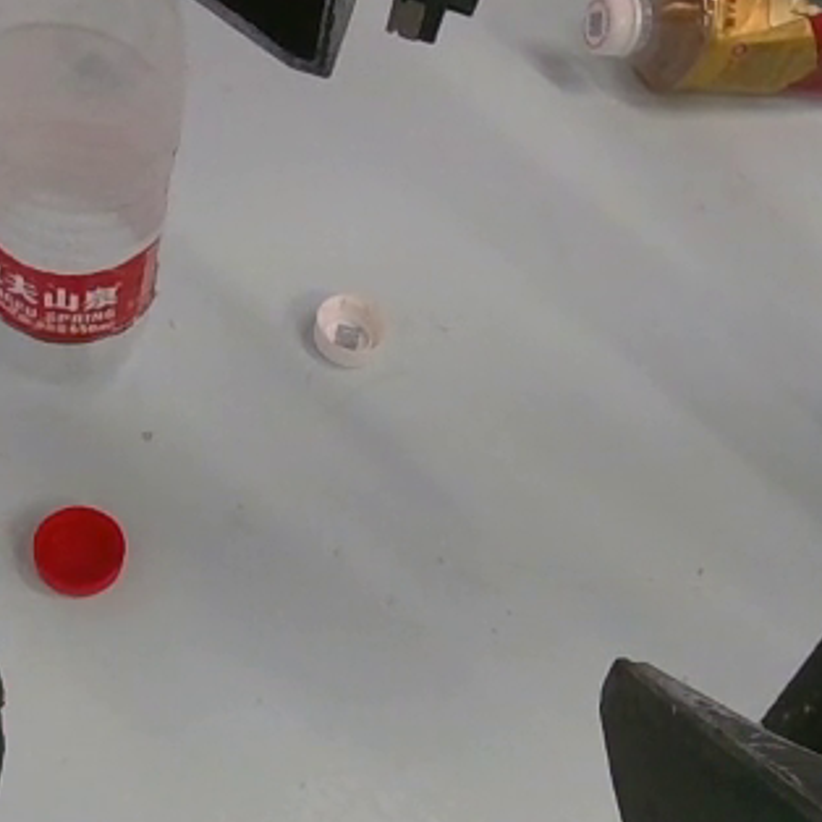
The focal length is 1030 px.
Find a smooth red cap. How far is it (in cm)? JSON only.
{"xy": [77, 543], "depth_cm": 36.8}
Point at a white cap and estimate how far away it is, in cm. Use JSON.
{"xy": [616, 19], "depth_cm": 51.2}
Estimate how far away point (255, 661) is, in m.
0.369
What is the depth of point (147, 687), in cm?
35.7
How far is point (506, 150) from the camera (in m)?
0.515
